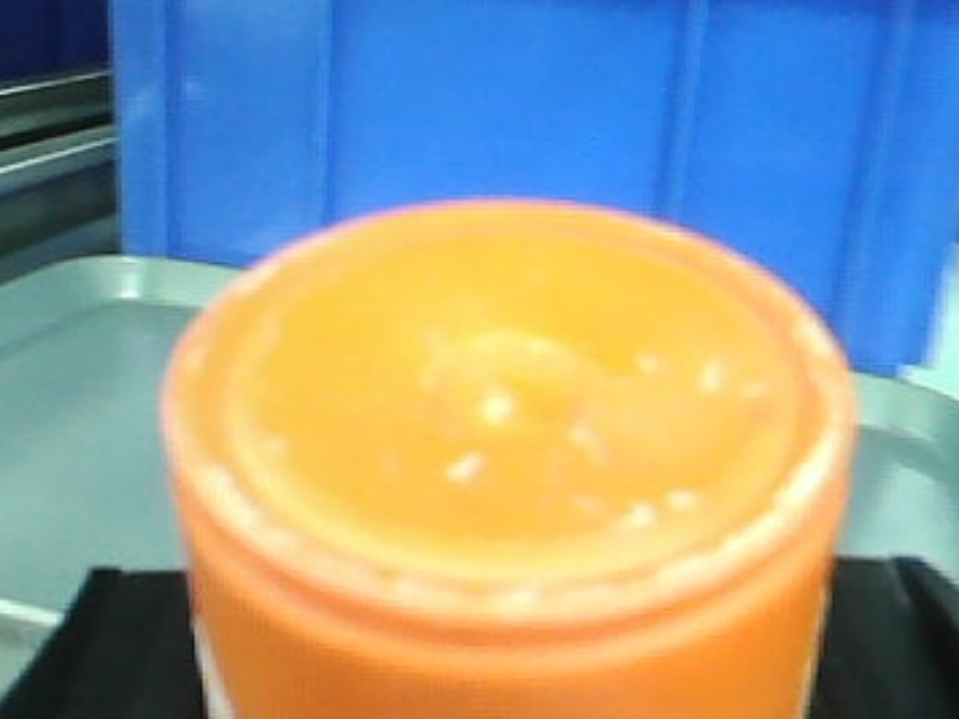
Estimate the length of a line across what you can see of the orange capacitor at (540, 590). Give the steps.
Actual span ≈ 4.0 cm
Opposite edges: (190, 590), (827, 590)
Span in the image = 827 - 190 = 637 px
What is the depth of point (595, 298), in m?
0.094
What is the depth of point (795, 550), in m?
0.078
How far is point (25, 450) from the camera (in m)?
0.401
